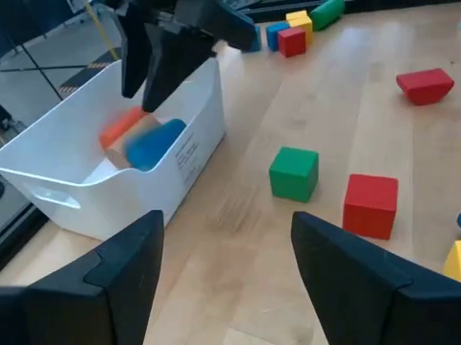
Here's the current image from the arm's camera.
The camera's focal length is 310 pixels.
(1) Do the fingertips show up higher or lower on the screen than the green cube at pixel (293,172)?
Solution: lower
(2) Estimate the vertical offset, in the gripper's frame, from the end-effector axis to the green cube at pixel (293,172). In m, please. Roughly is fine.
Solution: down 0.02 m
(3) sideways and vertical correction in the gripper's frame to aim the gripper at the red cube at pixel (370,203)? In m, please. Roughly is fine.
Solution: right 0.10 m, down 0.03 m
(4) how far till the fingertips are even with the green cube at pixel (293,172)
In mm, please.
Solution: roughly 122 mm
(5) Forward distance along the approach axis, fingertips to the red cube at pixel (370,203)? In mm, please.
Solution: roughly 80 mm
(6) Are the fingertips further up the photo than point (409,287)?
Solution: yes
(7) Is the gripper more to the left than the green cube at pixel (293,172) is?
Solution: yes
